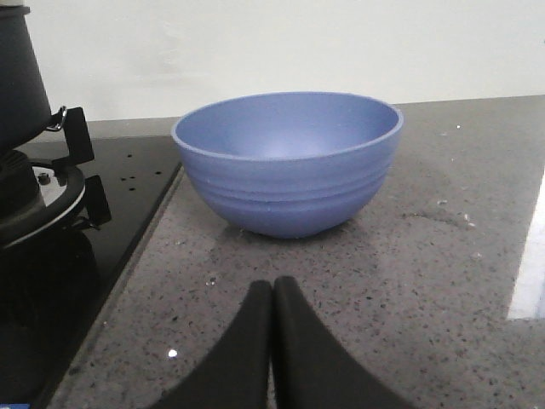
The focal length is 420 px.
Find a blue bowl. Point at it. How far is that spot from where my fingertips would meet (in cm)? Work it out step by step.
Where the fingertips would meet: at (278, 308), depth ≈ 11.7 cm
Blue bowl: at (286, 165), depth ≈ 21.1 cm
Ahead = object depth - fingertip depth = 21.1 - 11.7 = 9.4 cm
Right of the fingertips ≈ 0.5 cm
Down from the fingertips ≈ -4.7 cm
Straight-line distance = √(ahead² + right² + down²) = √(9.4² + 0.5² + (-4.7)²) = 10.5 cm
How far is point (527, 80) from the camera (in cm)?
58.3
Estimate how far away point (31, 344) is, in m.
0.200
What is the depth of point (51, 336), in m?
0.204
